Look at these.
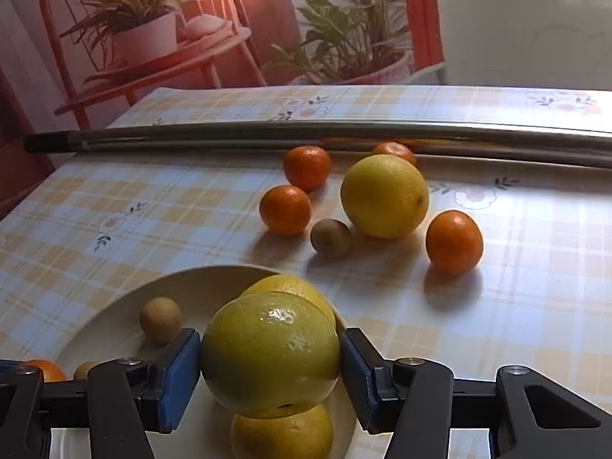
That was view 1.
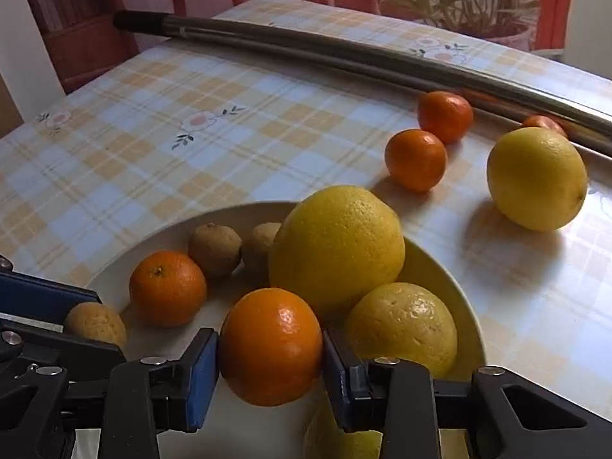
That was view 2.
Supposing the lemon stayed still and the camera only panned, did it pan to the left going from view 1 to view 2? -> yes
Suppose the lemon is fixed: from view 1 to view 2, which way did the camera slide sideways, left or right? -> left
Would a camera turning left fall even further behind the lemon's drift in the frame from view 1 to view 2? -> yes
